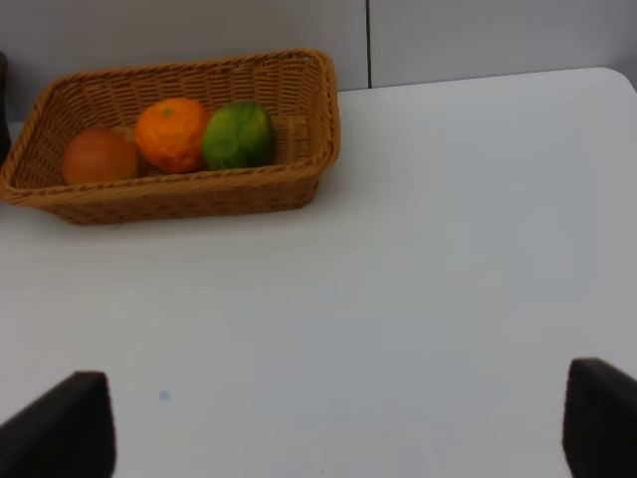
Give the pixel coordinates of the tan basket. [300, 190]
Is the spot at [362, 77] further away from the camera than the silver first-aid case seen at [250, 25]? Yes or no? No silver first-aid case in view.
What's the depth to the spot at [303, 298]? 47.7 cm.
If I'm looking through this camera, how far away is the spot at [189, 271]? 51.1 cm.
